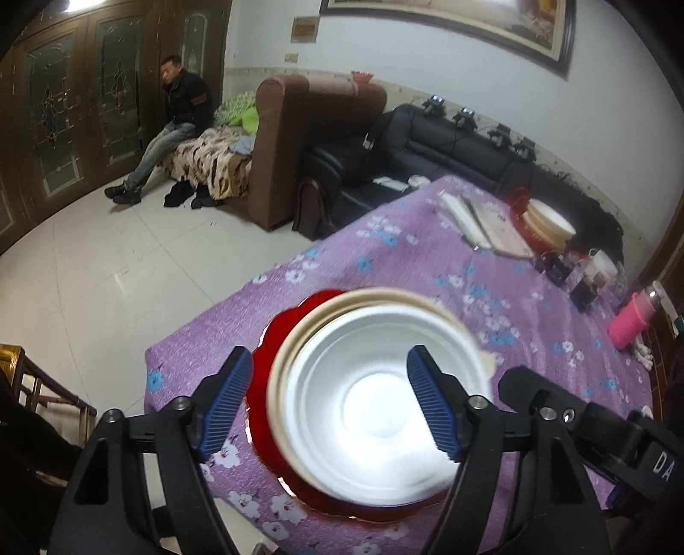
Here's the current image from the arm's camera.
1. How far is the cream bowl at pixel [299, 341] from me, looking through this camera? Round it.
approximately 16 centimeters
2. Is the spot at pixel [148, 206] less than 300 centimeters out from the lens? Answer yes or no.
yes
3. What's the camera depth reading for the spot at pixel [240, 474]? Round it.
approximately 15 centimeters
